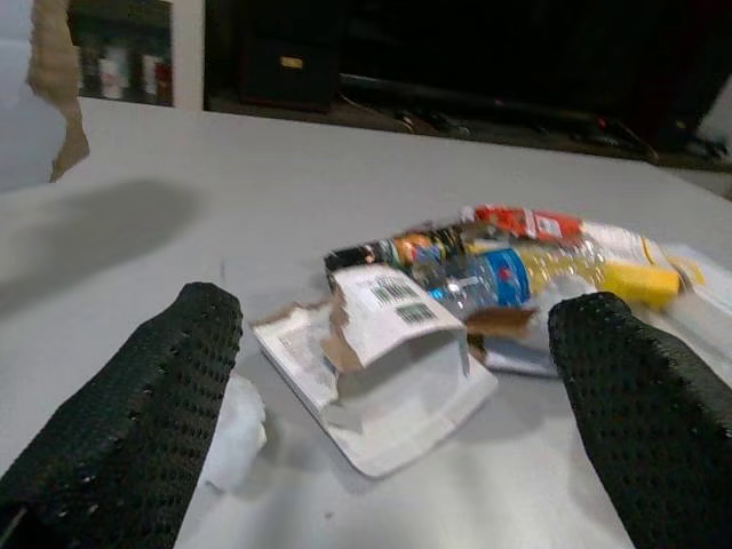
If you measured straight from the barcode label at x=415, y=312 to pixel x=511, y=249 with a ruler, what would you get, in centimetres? 11.4 centimetres
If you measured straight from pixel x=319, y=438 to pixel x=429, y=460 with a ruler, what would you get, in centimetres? 5.6 centimetres
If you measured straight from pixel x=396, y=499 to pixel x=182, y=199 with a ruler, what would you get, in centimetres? 32.0 centimetres
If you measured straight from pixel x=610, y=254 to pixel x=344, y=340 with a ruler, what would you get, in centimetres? 24.1 centimetres
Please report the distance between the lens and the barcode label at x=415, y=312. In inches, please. 9.8 inches
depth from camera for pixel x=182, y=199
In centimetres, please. 42.2 centimetres
